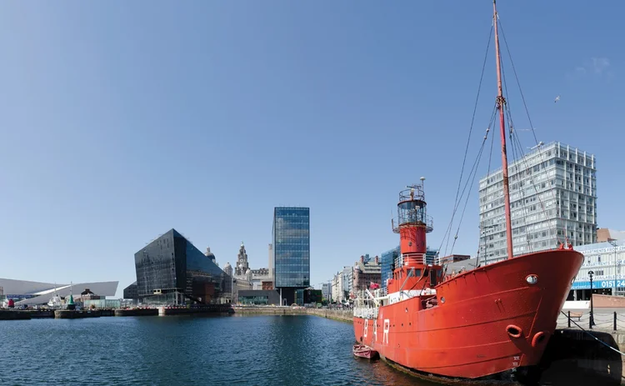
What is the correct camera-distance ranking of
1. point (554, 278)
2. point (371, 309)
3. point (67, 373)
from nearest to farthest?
1. point (554, 278)
2. point (67, 373)
3. point (371, 309)

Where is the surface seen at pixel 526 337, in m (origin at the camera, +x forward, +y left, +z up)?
(22.42, -10.87, -7.33)

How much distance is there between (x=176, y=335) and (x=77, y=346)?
55.8 ft

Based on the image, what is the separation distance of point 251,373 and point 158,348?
21363 mm

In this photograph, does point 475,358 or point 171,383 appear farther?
point 171,383

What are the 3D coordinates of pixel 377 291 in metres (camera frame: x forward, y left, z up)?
(42.78, -6.27, -9.55)

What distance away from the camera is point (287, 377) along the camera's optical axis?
33.8m

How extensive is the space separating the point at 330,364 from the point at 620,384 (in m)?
21.9

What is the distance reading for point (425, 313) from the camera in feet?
85.8

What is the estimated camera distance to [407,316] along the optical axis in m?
28.8

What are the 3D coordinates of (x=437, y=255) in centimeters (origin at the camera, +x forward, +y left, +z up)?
(3297, -932, -468)

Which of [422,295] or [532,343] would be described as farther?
[422,295]

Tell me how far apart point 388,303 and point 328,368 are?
24.5ft

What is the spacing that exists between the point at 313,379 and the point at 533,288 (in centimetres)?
1788

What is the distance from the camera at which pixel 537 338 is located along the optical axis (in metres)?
22.4

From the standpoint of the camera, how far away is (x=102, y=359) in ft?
140

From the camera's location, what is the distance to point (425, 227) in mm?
36281

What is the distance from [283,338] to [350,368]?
96.0 ft

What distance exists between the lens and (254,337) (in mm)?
65438

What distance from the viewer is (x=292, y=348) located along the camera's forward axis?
51438 millimetres

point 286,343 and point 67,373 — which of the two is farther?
point 286,343

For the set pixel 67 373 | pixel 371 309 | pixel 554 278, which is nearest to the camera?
pixel 554 278

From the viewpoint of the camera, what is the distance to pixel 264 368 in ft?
124
